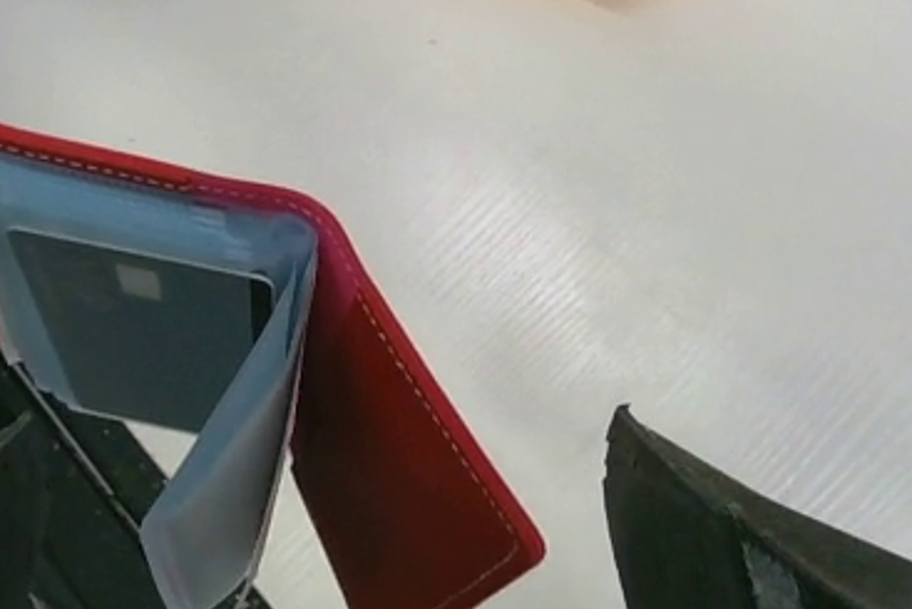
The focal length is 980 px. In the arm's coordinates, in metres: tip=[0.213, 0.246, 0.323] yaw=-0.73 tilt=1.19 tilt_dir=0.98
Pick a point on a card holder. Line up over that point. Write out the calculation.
Card holder: pixel (423, 533)
Going straight down, the gripper lands at: (392, 474)
Error right in the picture ≈ 0.004 m
Error up in the picture ≈ -0.010 m
Picture right, in the arm's axes = (cos(yaw), sin(yaw)) = (cos(-0.73), sin(-0.73)) = (0.745, -0.667)
Picture up, in the arm's axes = (-sin(yaw), cos(yaw)) = (0.667, 0.745)
Move = error right × picture right + error up × picture up = 0.004 × (0.745, -0.667) + (-0.010) × (0.667, 0.745) = (-0.004, -0.010) m
New position = tip + move = (0.213, 0.246) + (-0.004, -0.010) = (0.209, 0.236) m
Length of the move = √((-0.004)² + (-0.010)²) = 0.011 m
Already lined up (within 0.02 m)? 0.011 < 0.02, so yes
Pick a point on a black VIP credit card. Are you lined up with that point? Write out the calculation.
Black VIP credit card: pixel (152, 334)
Going straight down, the gripper lands at: (392, 474)
Error right in the picture ≈ -0.053 m
Error up in the picture ≈ 0.033 m
Picture right, in the arm's axes = (cos(yaw), sin(yaw)) = (cos(-0.73), sin(-0.73)) = (0.745, -0.667)
Picture up, in the arm's axes = (-sin(yaw), cos(yaw)) = (0.667, 0.745)
Move = error right × picture right + error up × picture up = -0.053 × (0.745, -0.667) + 0.033 × (0.667, 0.745) = (-0.017, 0.060) m
New position = tip + move = (0.213, 0.246) + (-0.017, 0.060) = (0.196, 0.306) m
Length of the move = √((-0.017)² + 0.060²) = 0.062 m
Lined up (within 0.02 m)? 0.062 ≥ 0.02, so no
